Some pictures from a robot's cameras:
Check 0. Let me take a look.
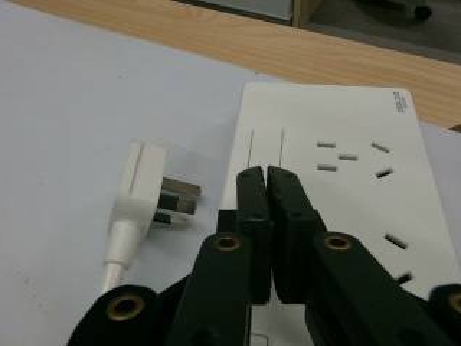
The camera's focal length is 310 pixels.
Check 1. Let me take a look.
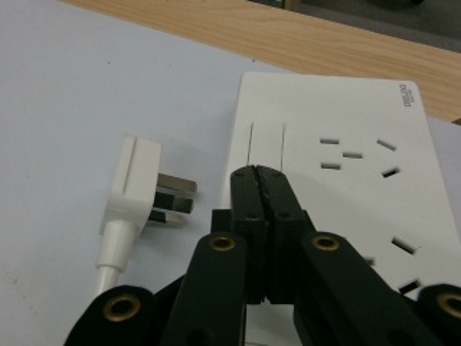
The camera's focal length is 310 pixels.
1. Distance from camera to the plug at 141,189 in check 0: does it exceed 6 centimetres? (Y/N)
Y.
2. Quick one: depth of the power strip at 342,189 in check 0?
Maybe 12 centimetres.
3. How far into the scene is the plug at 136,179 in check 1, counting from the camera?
Estimated at 12 centimetres.
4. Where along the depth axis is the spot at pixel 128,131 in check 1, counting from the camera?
17 centimetres, roughly.
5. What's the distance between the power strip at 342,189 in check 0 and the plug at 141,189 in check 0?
Roughly 8 centimetres.
